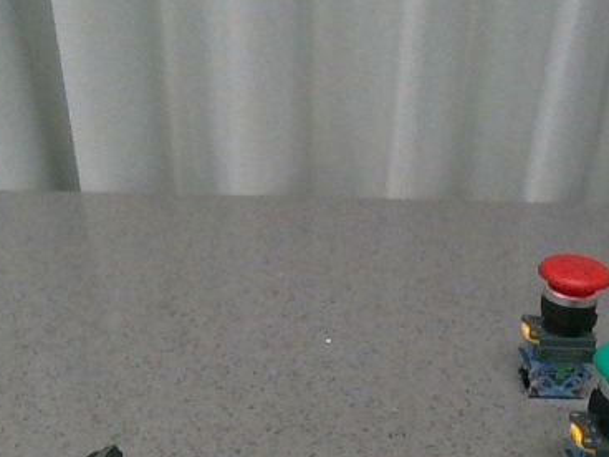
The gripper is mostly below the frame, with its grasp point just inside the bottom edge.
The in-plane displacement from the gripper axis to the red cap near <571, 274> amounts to 12.2cm to the right and 8.3cm down.
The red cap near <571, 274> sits 27.5cm from the gripper's fingertips.
